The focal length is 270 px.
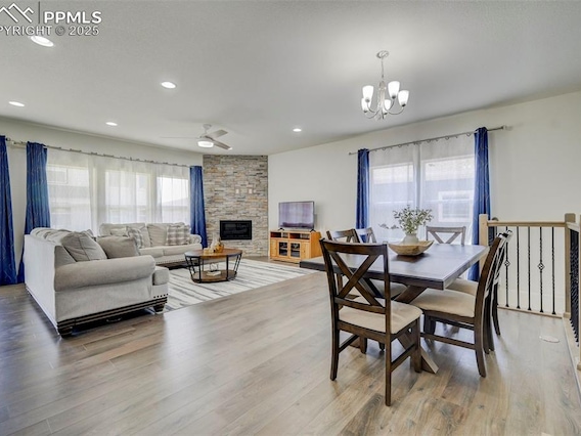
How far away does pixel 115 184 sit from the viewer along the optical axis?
579cm

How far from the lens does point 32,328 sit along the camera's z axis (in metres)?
2.82

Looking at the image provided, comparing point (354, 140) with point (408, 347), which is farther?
point (354, 140)

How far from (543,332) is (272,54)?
143 inches

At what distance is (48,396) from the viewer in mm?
1752

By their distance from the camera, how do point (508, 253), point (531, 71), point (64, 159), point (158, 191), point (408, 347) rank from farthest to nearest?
1. point (158, 191)
2. point (64, 159)
3. point (508, 253)
4. point (531, 71)
5. point (408, 347)

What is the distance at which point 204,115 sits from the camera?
14.1 feet

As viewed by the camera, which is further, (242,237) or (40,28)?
(242,237)

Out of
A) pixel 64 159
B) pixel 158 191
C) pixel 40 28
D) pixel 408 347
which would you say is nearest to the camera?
pixel 408 347

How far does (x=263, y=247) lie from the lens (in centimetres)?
748

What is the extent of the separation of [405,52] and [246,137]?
371cm

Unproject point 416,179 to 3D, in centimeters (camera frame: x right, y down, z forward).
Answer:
(214, -65, 456)

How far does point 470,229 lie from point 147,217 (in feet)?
20.7

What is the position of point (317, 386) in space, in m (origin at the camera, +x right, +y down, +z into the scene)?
(0.18, 1.10, 1.78)

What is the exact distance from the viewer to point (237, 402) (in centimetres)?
165

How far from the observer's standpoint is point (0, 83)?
3288mm

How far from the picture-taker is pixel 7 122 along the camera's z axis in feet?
15.4

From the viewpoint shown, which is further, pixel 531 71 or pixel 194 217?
pixel 194 217

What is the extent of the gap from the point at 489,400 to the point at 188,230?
5.75 meters

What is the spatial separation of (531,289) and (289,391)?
12.3ft

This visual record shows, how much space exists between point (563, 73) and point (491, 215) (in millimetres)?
1848

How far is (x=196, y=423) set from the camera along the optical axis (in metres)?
1.50

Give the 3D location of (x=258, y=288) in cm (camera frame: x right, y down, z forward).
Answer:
(-48, 105, 414)
